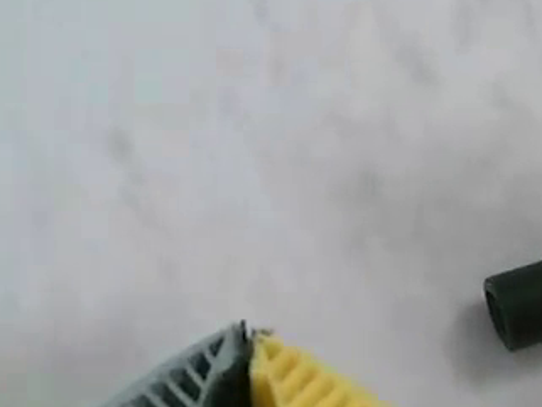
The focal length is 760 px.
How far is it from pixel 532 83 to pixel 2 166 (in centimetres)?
15.1

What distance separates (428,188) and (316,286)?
38 millimetres

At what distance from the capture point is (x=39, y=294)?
207 mm

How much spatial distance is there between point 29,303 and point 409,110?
0.114m

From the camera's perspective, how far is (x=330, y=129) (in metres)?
0.208

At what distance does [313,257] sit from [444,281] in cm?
3.4

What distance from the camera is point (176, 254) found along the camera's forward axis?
0.204 meters

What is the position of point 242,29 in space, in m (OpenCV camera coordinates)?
(-0.009, -0.052, 0.226)

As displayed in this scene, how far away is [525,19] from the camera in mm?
208

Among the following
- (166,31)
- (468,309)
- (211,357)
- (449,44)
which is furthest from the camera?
(166,31)

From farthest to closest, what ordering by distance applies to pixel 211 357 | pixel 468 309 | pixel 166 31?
1. pixel 166 31
2. pixel 468 309
3. pixel 211 357

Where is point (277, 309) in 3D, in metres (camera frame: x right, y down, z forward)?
(0.002, 0.027, 0.192)

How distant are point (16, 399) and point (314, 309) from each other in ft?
0.260

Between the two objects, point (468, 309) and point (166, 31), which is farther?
point (166, 31)

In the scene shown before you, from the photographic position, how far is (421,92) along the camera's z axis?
206 mm

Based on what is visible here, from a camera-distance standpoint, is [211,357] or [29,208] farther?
[29,208]

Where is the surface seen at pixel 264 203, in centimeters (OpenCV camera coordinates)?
(-0.2, 0.0, 20.4)

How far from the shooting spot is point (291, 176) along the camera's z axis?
205mm

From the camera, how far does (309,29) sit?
0.221 m

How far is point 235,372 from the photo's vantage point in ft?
0.366

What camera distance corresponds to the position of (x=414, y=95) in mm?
206

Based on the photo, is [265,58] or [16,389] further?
[265,58]

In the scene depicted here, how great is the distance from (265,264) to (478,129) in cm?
6.6
